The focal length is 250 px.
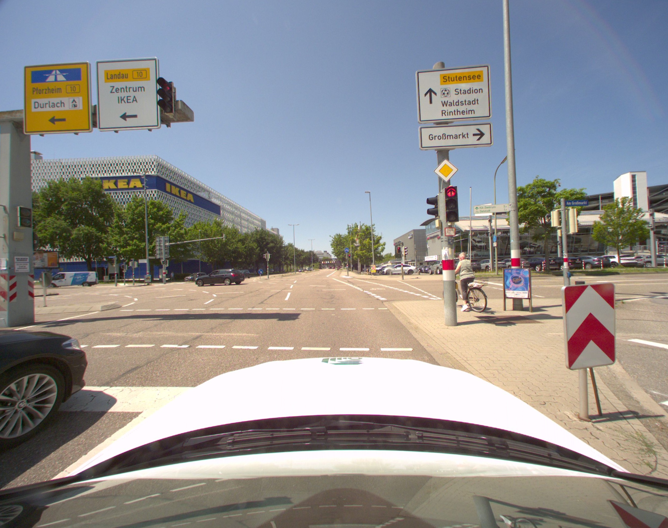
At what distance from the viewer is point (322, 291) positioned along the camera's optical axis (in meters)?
14.0

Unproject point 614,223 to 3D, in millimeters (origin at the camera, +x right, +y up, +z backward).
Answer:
(25873, 3589, -23427)

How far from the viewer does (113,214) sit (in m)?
42.8

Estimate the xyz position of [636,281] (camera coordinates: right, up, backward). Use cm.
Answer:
(1676, -104, -1407)

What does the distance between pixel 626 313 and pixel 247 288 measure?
17.4 metres

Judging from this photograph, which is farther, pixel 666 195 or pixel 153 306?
pixel 666 195

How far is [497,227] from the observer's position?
40.9 m

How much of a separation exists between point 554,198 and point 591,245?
39.1 meters

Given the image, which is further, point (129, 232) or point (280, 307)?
point (129, 232)

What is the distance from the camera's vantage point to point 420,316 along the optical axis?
690 cm

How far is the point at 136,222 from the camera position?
144 ft

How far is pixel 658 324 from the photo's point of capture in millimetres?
5488

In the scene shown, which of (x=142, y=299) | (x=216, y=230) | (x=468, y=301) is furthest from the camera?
(x=216, y=230)

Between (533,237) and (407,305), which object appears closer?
(407,305)

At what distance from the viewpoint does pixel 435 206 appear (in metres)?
6.53

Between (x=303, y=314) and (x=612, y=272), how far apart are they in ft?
82.1

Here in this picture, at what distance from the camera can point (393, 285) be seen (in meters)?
16.5

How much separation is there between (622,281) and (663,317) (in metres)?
11.4

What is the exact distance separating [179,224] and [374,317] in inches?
2075

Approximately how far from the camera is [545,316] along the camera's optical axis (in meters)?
6.58

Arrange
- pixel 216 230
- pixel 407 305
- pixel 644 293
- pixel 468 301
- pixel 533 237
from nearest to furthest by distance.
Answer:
pixel 468 301
pixel 407 305
pixel 644 293
pixel 533 237
pixel 216 230

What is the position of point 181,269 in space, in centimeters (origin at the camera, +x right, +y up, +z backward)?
(-4249, -191, -6749)

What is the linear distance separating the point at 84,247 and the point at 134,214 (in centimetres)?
948
